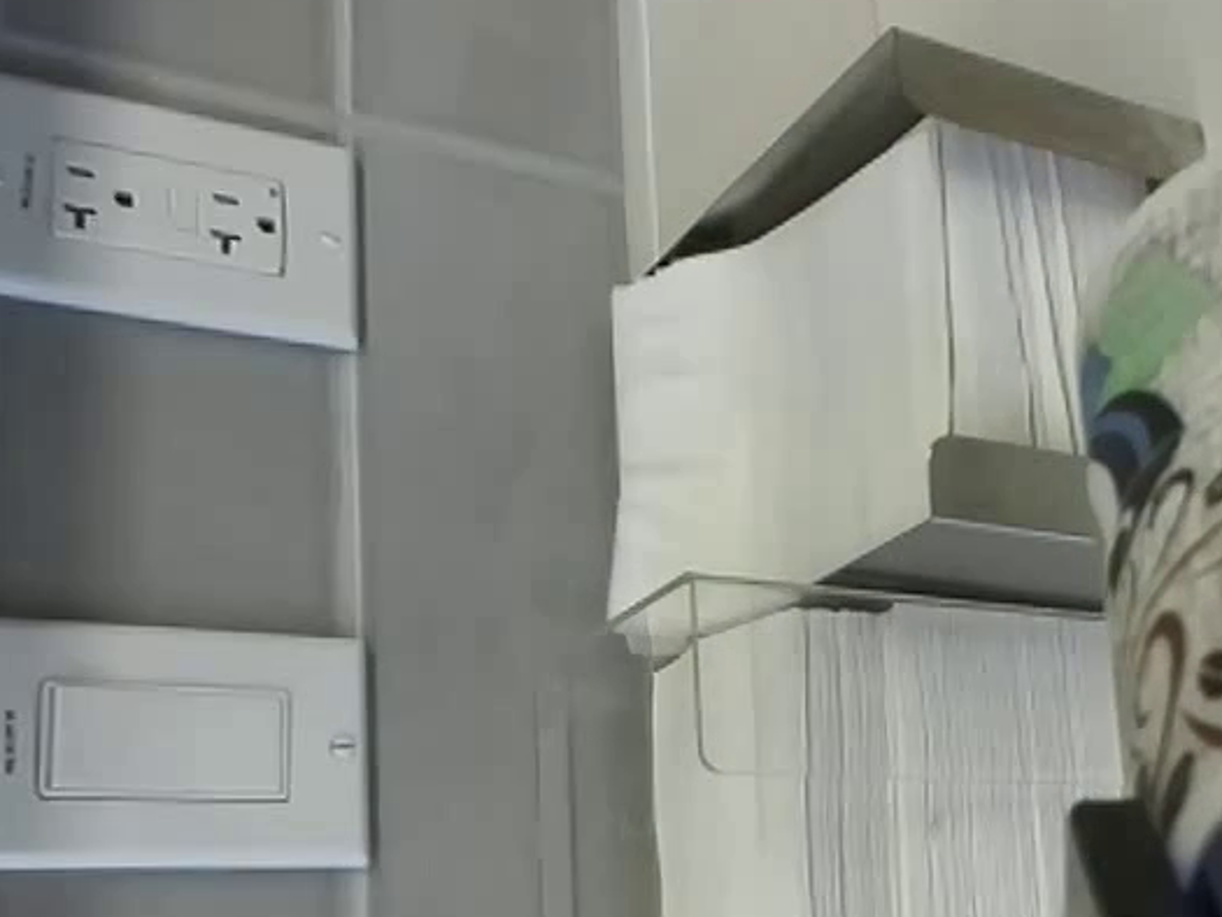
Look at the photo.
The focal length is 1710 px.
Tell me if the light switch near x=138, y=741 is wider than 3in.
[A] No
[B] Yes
A

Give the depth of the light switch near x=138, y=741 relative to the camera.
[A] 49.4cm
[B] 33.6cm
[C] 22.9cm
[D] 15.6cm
A

